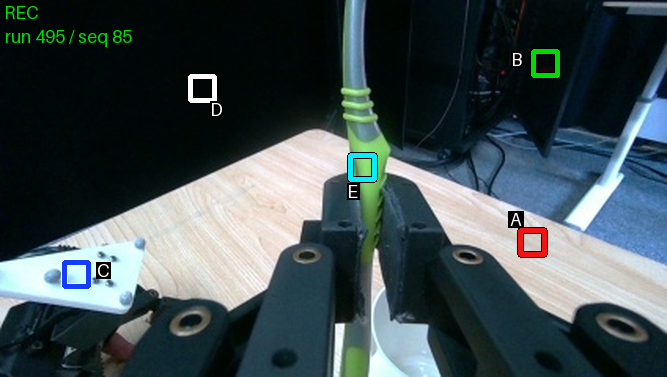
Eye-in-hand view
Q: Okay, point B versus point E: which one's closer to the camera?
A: Point E is in front.
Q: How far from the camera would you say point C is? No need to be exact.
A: That's 18 cm.
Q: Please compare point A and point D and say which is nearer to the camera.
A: Closer: point A
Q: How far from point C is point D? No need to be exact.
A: Somewhere around 93 cm.
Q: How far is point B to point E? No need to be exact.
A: ~162 cm
